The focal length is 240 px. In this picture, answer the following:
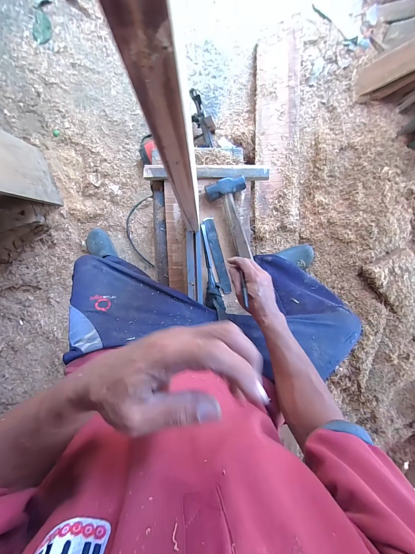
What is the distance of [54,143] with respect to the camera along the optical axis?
108.1 centimetres

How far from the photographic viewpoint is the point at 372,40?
1.136 meters

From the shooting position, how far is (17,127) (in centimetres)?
106.6

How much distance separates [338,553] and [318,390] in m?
0.224

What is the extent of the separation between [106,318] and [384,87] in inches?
58.84

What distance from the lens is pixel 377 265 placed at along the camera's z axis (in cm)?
84.2

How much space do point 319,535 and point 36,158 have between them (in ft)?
4.441

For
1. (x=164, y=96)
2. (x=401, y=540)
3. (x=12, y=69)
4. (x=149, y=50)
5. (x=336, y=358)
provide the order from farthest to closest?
(x=12, y=69) > (x=336, y=358) > (x=401, y=540) > (x=164, y=96) > (x=149, y=50)

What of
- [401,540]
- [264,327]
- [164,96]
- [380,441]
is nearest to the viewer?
[164,96]

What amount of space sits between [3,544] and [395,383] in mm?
1112

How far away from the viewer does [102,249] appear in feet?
3.529

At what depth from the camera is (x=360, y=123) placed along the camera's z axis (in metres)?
1.122

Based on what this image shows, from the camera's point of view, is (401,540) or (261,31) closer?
(401,540)

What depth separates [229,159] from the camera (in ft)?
2.231

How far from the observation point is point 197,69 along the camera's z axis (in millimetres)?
1122

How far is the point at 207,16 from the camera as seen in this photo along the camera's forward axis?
110.1 cm

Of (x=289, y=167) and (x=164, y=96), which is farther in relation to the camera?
(x=289, y=167)

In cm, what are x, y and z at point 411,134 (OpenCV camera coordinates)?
(83.2, -58.3, 98.0)

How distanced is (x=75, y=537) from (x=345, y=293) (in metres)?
0.957

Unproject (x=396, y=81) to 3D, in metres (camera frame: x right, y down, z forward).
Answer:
(0.824, -0.853, 1.047)

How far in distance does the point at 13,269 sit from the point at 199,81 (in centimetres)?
122.3

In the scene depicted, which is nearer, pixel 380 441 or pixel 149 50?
pixel 149 50

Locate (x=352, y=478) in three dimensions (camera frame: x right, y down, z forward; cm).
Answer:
(14.7, 20.3, 24.3)
